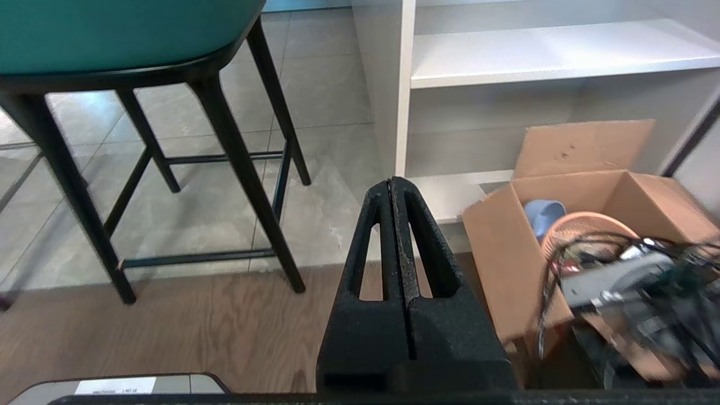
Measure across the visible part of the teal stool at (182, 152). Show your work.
Real size ≈ 56.1 cm
Endpoints: (41, 152), (301, 152)
Size in the image = 301 − 41 = 260 px
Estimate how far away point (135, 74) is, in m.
0.466
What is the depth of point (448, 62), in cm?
62.9
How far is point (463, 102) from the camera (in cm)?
106.3
